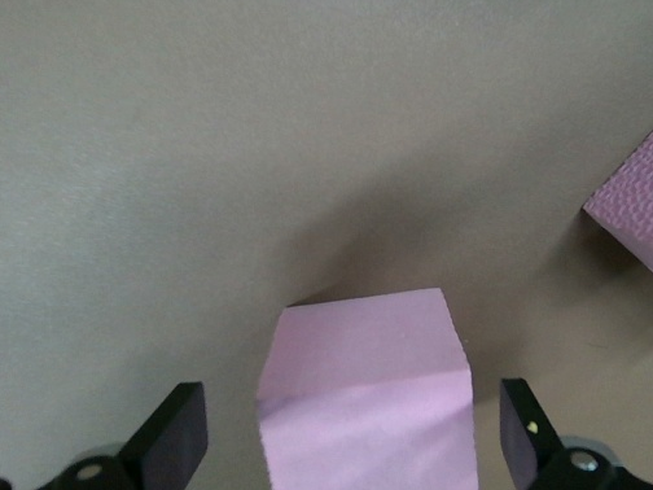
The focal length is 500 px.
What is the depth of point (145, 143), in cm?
17.6
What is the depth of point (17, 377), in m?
0.193
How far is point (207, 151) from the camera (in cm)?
17.8
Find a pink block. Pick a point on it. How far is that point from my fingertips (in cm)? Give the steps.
Where the fingertips would meet: pixel (353, 386), depth ≈ 16.4 cm
Pink block: pixel (364, 396), depth ≈ 13.8 cm
Forward = object depth - fingertip depth = 13.8 - 16.4 = -2.6 cm
Right of the fingertips ≈ 0.5 cm
Down from the fingertips ≈ -0.7 cm
Distance = sqrt(forward^2 + right^2 + down^2) = sqrt((-2.6)^2 + 0.5^2 + (-0.7)^2) = 2.7 cm
